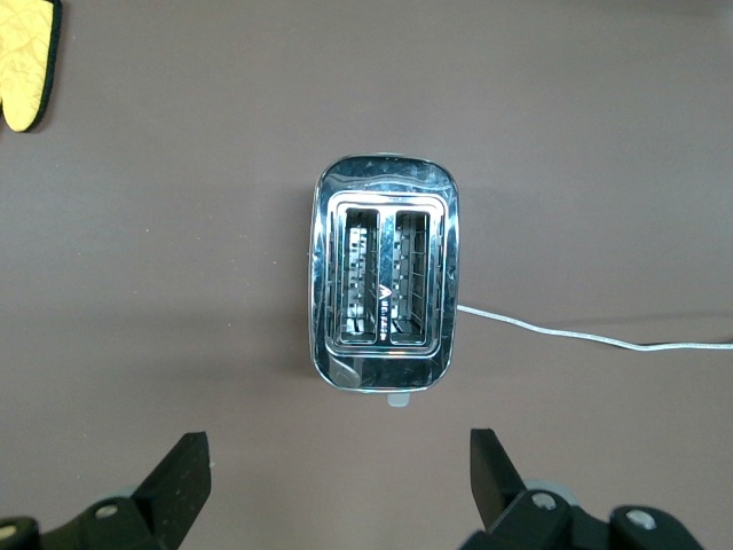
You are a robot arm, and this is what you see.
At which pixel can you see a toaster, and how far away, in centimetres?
(384, 276), 45.5 centimetres

